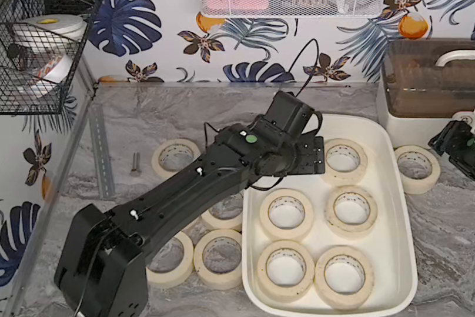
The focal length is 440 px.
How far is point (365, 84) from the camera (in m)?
1.266
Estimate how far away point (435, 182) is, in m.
1.016
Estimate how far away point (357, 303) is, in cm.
84.1
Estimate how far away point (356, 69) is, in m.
1.224
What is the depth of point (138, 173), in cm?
104.1
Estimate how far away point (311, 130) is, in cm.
69.7
